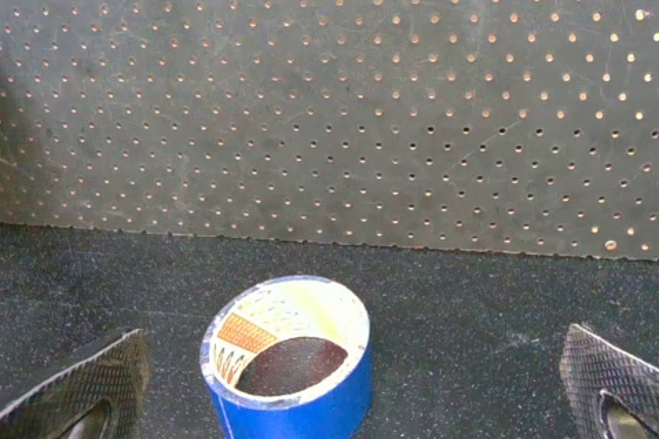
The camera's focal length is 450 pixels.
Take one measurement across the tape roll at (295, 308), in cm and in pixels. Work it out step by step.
True size ≈ 8.5 cm
Edge pixels: (200, 357), (369, 357)
Size in pixels = 369 − 200 = 169 px
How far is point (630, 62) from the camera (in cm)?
29.2
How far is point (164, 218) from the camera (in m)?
0.414
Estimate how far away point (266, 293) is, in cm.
26.6
